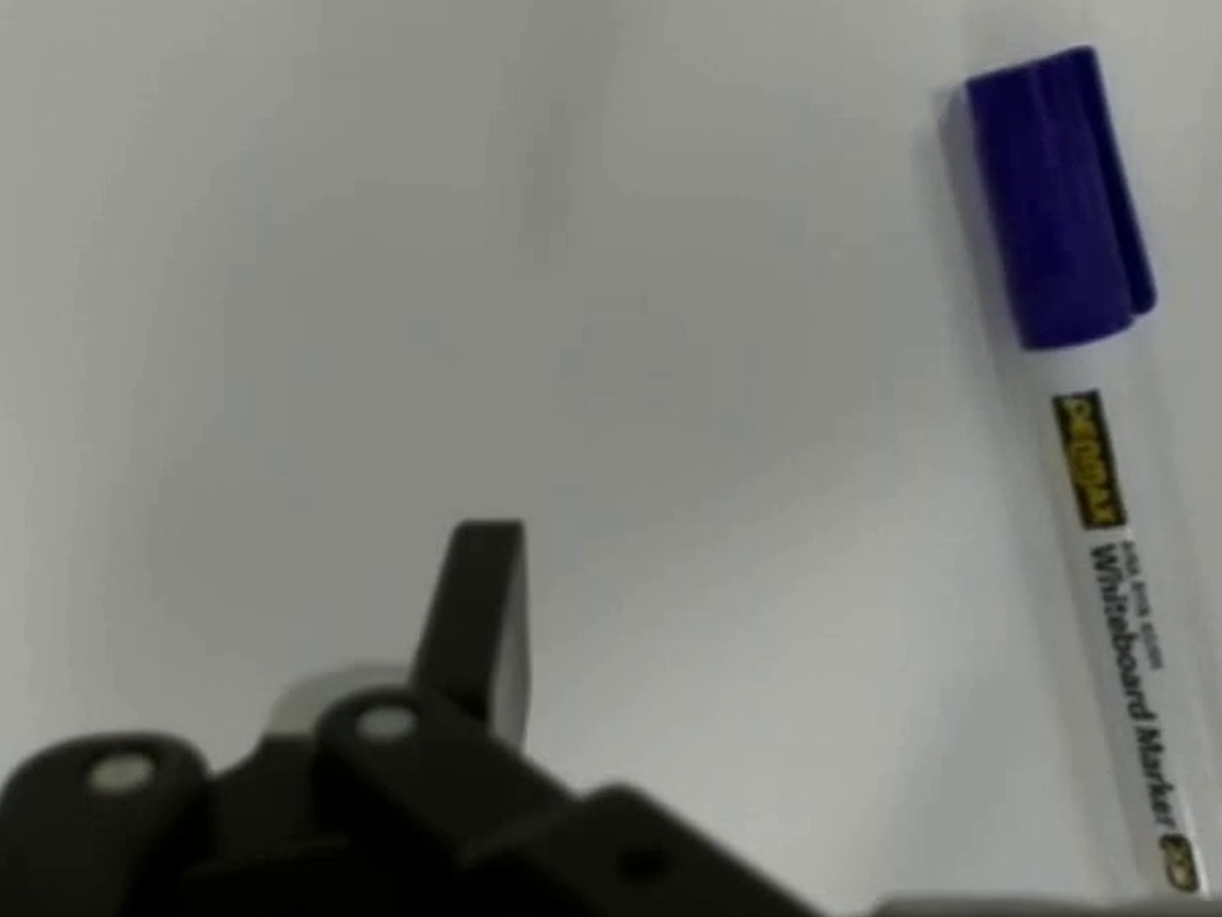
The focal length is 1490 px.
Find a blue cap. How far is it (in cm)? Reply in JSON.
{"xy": [1068, 235], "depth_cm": 20.2}
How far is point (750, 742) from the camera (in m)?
0.229
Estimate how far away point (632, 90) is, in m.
0.211
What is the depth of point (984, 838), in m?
0.232
